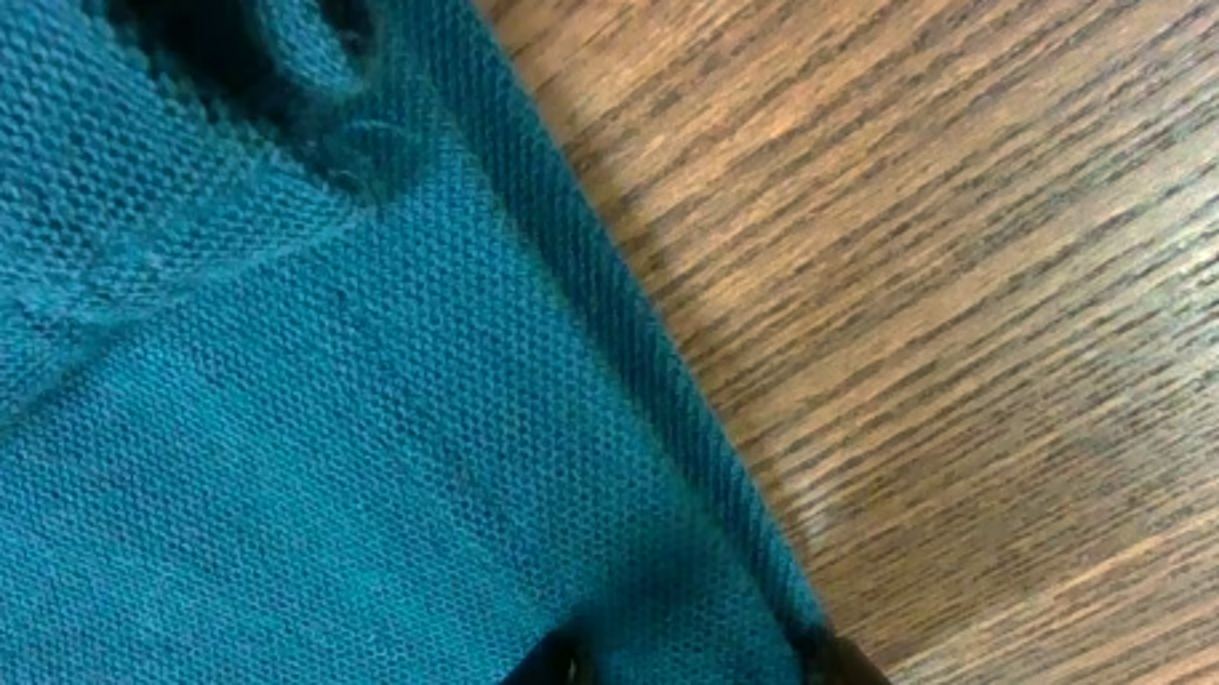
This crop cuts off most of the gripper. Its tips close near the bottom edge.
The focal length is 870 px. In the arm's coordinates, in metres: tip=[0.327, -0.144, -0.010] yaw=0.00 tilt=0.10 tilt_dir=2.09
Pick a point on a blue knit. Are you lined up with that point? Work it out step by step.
Blue knit: pixel (289, 438)
Spot straight below the gripper: (697, 674)
Offset right in the image ≈ -0.043 m
Offset up in the image ≈ 0.026 m
Image right, in the arm's axes = (cos(yaw), sin(yaw)) = (cos(0.00), sin(0.00)) = (1.000, 0.000)
Image up, in the arm's axes = (-sin(yaw), cos(yaw)) = (0.000, 1.000)
Move = offset right * image right + offset up * image up = -0.043 * (1.000, 0.000) + 0.026 * (0.000, 1.000) = (-0.043, 0.026) m
Target = tip + move = (0.327, -0.144) + (-0.043, 0.026) = (0.284, -0.118) m
Distance to move = sqrt((-0.043)^2 + 0.026^2) = 0.050 m
Lined up (within 0.02 m)? 0.050 >= 0.02, so no
